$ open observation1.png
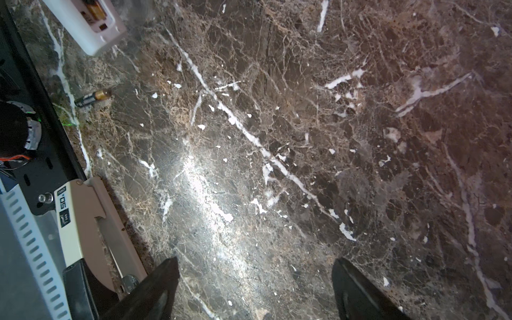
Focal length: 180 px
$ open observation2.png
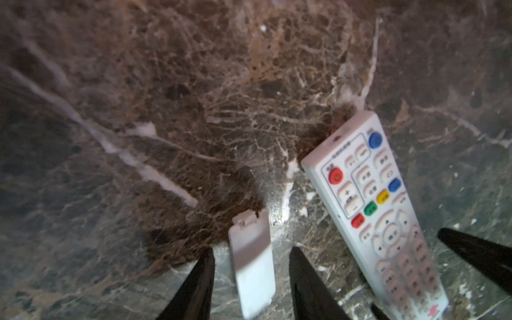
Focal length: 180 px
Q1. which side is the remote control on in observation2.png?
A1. right

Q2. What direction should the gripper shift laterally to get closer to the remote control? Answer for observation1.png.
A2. left

